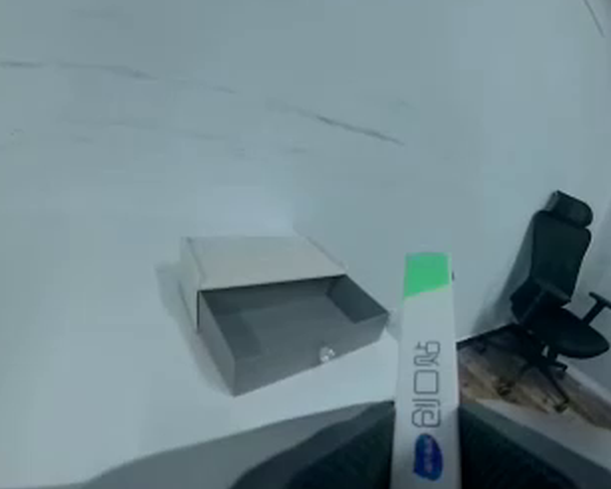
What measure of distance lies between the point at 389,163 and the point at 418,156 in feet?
0.370

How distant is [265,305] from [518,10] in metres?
1.202

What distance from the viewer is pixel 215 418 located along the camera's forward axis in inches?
11.01

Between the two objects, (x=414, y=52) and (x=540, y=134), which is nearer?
(x=414, y=52)

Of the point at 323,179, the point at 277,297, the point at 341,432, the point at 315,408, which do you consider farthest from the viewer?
the point at 323,179

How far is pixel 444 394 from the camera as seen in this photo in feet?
0.305

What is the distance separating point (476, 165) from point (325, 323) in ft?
2.887

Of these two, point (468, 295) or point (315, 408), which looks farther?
point (468, 295)

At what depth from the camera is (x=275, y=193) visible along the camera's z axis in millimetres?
776

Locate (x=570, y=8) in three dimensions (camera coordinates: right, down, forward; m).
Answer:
(0.992, -1.062, 0.748)

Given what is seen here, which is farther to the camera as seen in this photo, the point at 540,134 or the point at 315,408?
the point at 540,134

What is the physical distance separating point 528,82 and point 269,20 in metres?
0.967

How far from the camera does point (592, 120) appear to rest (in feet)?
3.553

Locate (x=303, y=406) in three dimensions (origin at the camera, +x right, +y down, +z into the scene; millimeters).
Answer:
(-11, 171, 305)

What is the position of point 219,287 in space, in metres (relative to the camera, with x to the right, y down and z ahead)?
(-0.105, 0.051, 0.382)

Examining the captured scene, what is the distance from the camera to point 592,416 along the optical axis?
1000mm

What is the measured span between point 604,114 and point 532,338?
1494mm

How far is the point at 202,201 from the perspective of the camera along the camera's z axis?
717 millimetres

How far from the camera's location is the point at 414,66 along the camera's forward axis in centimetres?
72.9

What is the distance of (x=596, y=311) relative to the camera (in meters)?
1.115

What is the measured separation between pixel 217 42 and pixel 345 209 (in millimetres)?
516

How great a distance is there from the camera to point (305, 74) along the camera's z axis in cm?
66.9

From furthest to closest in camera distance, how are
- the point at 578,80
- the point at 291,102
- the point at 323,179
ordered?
the point at 578,80 > the point at 323,179 > the point at 291,102
